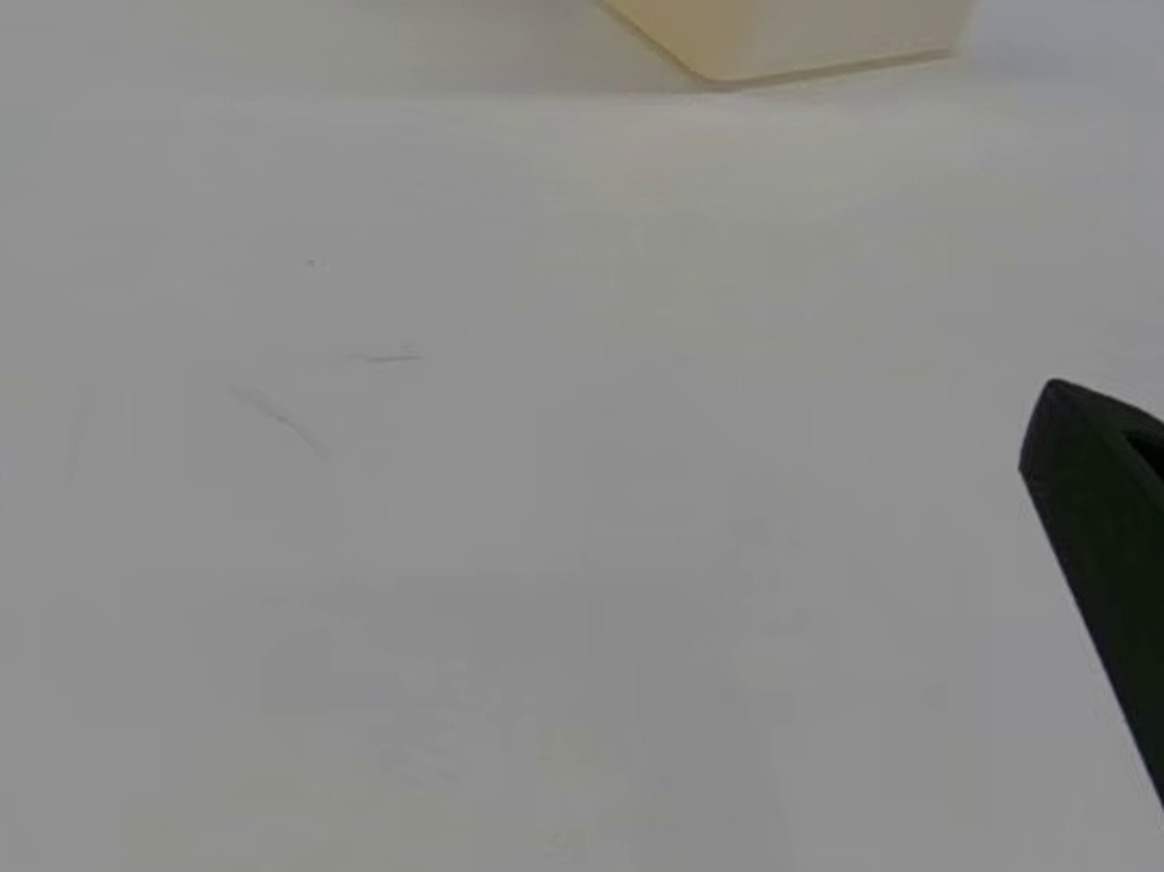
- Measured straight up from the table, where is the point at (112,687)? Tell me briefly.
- Measured up from the table, the point at (112,687) is at 0.0 cm.
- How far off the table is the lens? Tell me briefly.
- The lens's height over the table is 19.8 cm.
